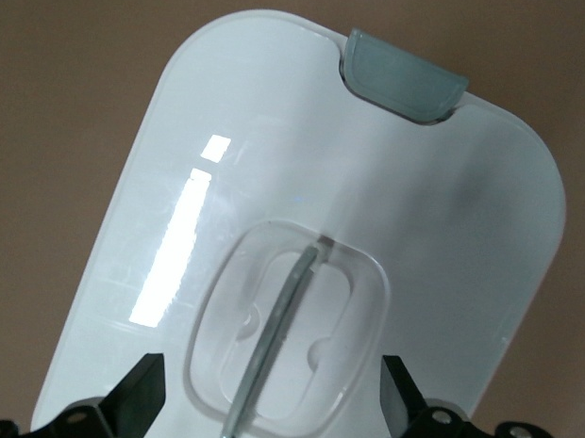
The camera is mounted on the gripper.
- d(pixel <437, 322>, the handle bar located at <273, 339>): 119 mm.
- the handle bar located at <273, 339> distance from lens: 257 mm.
- pixel <481, 394> camera distance: 275 mm.
- lens-to-pixel <437, 322> distance: 260 mm.
- more distant: pixel <492, 155> or pixel <535, 31>: Pixel <535, 31>.
- pixel <265, 277> camera distance: 260 mm.
